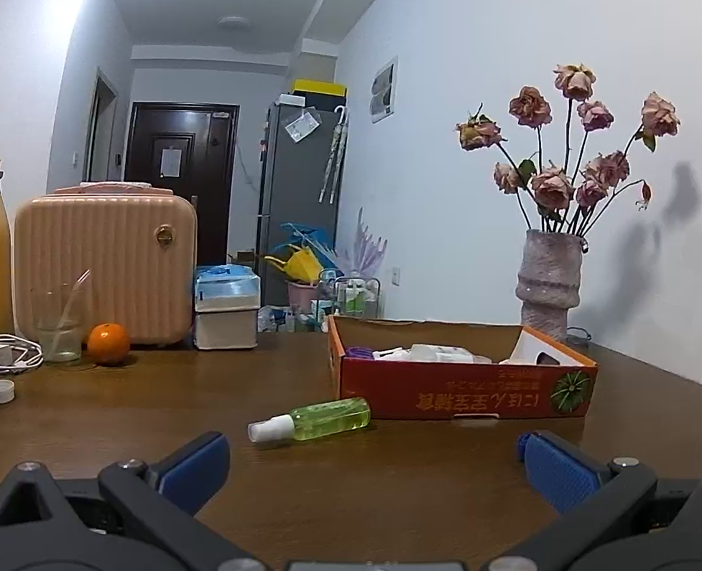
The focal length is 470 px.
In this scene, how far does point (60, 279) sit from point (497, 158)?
1.322m

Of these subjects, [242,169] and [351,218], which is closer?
[351,218]

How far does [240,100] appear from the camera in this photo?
4673 millimetres

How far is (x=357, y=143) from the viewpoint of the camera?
298.1 centimetres

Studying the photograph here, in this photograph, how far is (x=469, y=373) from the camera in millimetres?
498

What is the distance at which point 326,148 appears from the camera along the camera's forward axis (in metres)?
3.296

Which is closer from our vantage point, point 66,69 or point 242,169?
point 66,69

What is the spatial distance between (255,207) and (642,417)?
4732mm

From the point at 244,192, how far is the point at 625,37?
4393mm

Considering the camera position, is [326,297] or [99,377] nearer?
[99,377]

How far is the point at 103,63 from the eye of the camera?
312.5cm

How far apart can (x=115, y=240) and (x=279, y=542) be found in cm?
52.5

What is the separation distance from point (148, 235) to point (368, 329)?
36.6 cm

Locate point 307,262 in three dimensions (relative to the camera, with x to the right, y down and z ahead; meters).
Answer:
(-0.275, -0.146, 2.929)

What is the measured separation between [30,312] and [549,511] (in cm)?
71.6

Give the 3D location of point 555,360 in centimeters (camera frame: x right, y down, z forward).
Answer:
(29.5, 10.6, 62.0)

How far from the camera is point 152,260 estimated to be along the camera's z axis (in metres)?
0.655

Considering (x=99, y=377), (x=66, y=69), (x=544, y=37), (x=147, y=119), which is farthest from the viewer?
(x=147, y=119)

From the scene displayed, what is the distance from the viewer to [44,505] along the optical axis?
0.069 meters

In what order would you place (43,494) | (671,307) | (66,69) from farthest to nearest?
(66,69) → (671,307) → (43,494)

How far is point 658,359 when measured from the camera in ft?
2.631

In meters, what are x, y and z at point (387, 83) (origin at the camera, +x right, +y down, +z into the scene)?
(0.193, -1.144, 2.456)

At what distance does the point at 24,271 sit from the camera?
58.1 centimetres
